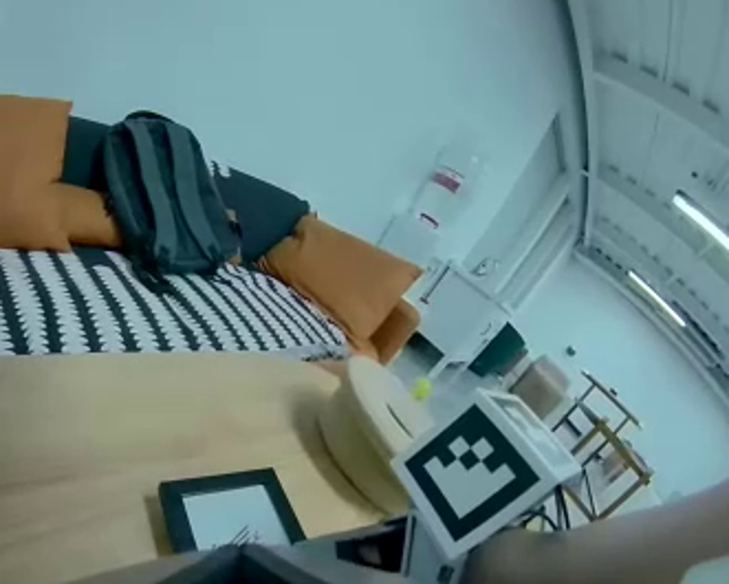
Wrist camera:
[request] What distance separates the point at (227, 355) from the camera? Reply in plain English.
[reply] The point at (227, 355) has a depth from the camera of 46 cm.
[request] Distance from the point at (40, 446) to the point at (115, 490)? Reply in plain English.
[reply] The point at (115, 490) and the point at (40, 446) sit about 8 cm from each other.
[request] Where along the depth axis is the point at (492, 316), counting from the camera? Reply in plain English.
[reply] The distance between the camera and the point at (492, 316) comes out to 293 cm.
[request] Does the point at (481, 181) appear closer to the camera than the point at (269, 135) in this picture? Answer yes or no.
[reply] no
[request] How far does the point at (362, 91) lie from the point of view of this shot? Reply in plain English.
[reply] The z-distance from the camera to the point at (362, 91) is 141 cm.
[request] Give me the range from the camera to the point at (115, 490). Reply in plain English.
[reply] The camera is separated from the point at (115, 490) by 18 cm.
[request] does the point at (40, 446) sit further than 9 cm away from the lens
Answer yes or no.
[reply] yes
